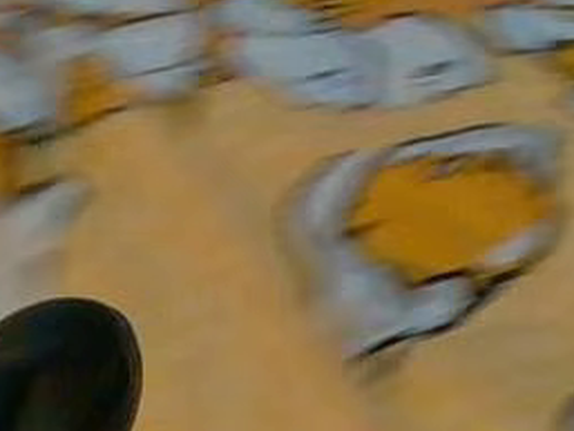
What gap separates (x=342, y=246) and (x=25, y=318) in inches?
14.24

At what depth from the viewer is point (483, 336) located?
0.387m

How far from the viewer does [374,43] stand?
70.3cm

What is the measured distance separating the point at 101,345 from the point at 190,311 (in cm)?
27.2

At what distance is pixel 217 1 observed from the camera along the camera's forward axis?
792 mm

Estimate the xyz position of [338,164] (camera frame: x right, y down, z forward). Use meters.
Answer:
(0.030, -0.029, 0.528)

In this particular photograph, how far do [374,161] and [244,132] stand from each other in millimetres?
88

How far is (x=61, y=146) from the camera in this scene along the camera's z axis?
1.599 feet

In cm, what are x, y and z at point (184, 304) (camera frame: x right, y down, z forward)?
(-4.1, 3.7, 36.8)

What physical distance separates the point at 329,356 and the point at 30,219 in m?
0.168

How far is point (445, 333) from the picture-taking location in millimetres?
388

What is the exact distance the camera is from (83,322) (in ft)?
0.308

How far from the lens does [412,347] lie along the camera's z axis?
0.378 metres

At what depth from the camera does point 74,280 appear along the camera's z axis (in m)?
0.383

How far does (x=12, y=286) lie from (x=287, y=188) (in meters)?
0.152

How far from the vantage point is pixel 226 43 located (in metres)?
0.707

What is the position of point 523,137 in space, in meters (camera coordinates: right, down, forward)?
(0.147, -0.048, 0.559)

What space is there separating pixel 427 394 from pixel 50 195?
0.682 ft
